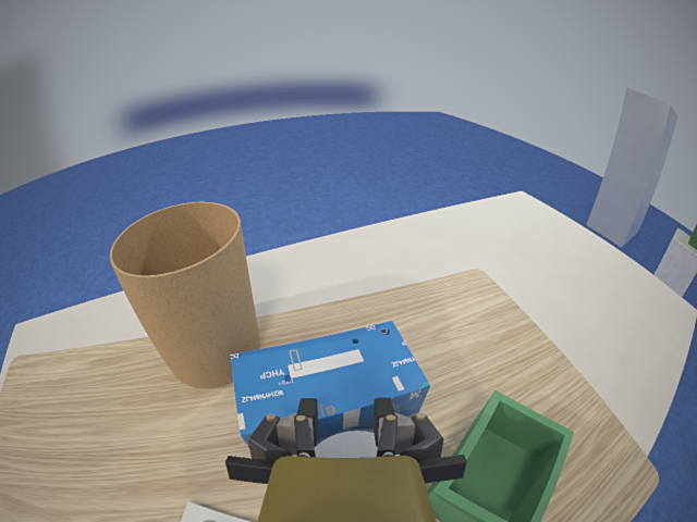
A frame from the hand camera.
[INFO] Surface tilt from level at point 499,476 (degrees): 0
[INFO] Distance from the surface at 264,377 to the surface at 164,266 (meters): 0.153
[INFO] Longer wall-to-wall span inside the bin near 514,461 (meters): 0.082
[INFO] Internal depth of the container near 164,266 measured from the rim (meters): 0.133
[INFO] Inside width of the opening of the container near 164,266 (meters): 0.106
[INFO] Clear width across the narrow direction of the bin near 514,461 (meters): 0.062
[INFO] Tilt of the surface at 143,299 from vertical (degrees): 1
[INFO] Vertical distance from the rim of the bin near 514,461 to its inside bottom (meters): 0.044
